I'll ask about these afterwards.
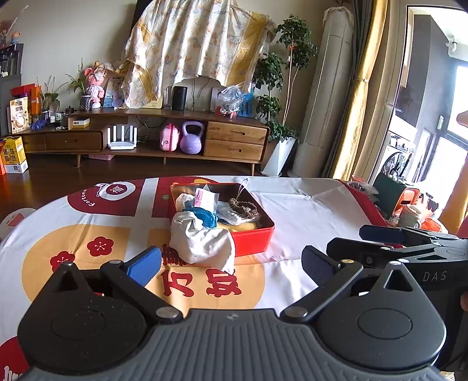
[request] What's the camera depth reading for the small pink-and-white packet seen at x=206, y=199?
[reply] 42.7 centimeters
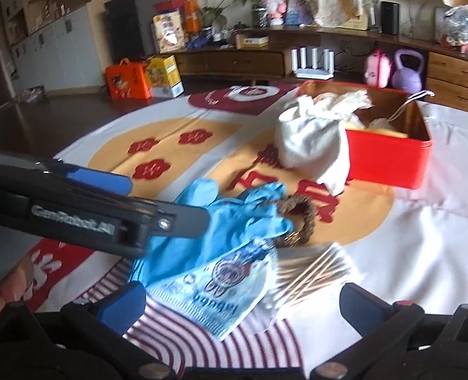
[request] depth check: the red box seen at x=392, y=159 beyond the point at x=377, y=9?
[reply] Nope
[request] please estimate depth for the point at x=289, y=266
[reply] 21.5 centimeters
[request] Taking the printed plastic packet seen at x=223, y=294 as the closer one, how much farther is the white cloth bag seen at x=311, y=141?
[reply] 10.8 centimeters
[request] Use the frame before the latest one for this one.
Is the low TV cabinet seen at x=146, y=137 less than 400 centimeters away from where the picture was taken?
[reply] Yep
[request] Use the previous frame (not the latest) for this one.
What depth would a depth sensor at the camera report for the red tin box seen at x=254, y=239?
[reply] 39.4 centimeters
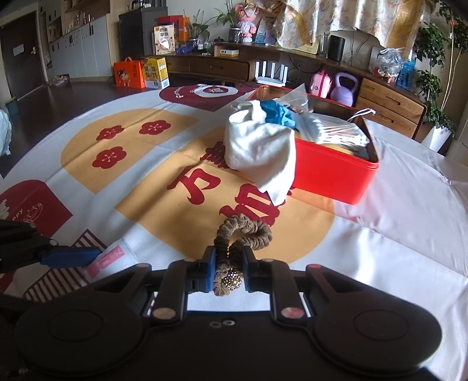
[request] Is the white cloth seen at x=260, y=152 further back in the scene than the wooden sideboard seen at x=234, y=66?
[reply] Nope
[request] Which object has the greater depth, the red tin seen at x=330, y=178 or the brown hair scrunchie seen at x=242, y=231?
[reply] The red tin
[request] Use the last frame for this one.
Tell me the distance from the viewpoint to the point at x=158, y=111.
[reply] 38.4 centimeters
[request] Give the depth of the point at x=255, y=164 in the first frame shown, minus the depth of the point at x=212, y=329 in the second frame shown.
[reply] 184.5 centimeters
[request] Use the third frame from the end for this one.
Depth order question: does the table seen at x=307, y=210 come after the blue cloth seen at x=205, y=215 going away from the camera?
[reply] Yep
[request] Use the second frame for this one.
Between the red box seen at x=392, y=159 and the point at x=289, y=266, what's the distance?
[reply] 17.6 centimeters
